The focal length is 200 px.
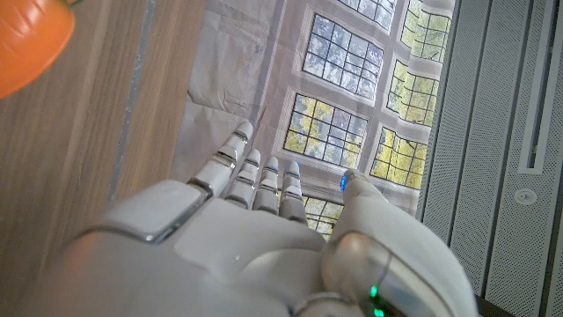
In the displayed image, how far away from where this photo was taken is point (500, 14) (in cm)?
122.3

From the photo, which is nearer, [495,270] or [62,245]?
[62,245]

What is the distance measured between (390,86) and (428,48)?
0.243 meters

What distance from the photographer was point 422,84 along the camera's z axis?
29.35 inches

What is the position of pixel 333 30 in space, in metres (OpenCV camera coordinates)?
(0.151, -0.385, 0.604)

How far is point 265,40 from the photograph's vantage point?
1.830 ft

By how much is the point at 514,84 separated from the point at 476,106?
0.169 metres

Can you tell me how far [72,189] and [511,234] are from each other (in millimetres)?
1562

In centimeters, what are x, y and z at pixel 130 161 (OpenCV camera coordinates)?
(-23.4, -0.5, 29.6)

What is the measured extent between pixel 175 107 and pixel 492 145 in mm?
1565

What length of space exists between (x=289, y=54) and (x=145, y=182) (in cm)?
47.9

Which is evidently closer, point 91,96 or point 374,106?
point 91,96

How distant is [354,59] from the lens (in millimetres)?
632

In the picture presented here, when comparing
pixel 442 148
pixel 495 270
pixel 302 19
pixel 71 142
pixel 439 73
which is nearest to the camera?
pixel 71 142

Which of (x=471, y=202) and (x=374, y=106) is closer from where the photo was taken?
(x=374, y=106)

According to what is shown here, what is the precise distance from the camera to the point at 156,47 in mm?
305

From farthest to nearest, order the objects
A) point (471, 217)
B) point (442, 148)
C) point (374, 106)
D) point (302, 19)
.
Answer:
point (442, 148), point (471, 217), point (374, 106), point (302, 19)

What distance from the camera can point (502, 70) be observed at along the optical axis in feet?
3.783

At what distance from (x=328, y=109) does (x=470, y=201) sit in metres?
1.134

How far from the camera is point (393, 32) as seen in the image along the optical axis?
674 millimetres

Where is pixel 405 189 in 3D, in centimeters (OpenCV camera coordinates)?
(47.5, 8.8, 76.8)

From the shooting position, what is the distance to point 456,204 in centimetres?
119.8

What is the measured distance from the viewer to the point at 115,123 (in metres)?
0.242
